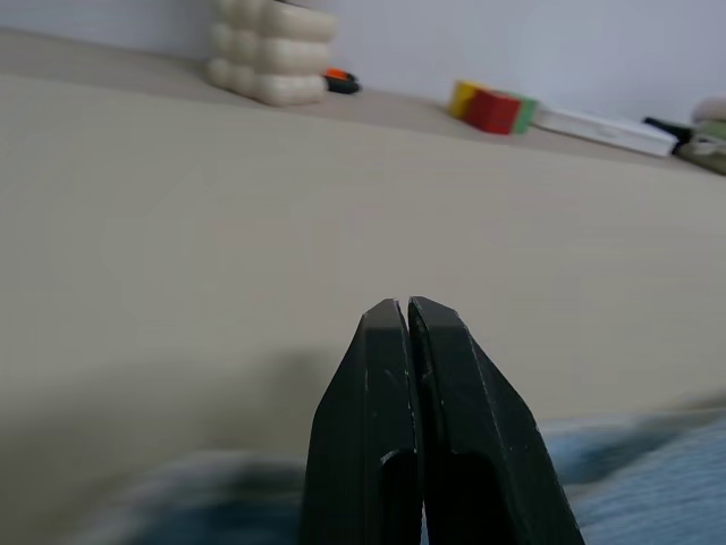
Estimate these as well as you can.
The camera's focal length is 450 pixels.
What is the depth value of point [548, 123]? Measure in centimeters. Point [548, 123] sits about 59.6 cm away.
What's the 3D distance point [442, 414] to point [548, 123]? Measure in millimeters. It comes to 625 mm.
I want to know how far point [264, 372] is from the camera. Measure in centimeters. I'd say 11.3 cm.
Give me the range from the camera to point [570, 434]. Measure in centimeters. Looks like 10.8 cm.
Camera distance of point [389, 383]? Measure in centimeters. Estimated at 6.8 cm.
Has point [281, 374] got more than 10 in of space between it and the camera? nope
